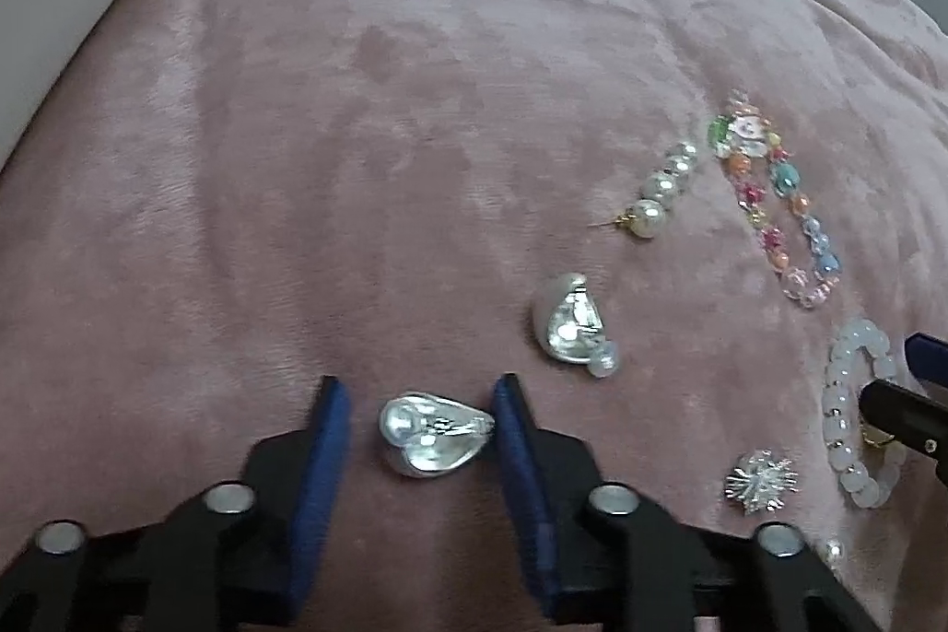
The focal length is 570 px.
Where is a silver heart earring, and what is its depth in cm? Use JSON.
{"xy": [432, 433], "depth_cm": 11.0}
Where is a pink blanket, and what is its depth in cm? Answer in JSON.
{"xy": [407, 32], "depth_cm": 17.9}
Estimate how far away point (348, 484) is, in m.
0.106
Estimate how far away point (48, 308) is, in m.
0.106
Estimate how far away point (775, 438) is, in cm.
13.6
